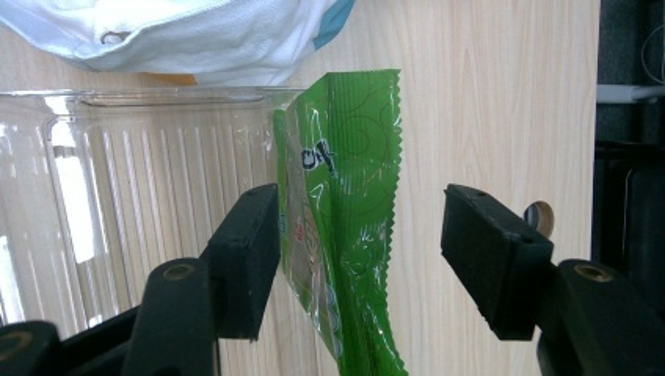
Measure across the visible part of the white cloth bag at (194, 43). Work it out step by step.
Actual size ≈ 13.7 cm
Edges: (30, 43), (325, 43)
Size in the image = 325 - 30 = 295 px
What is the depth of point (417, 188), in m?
0.286
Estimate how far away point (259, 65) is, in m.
0.157
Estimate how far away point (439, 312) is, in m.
0.310
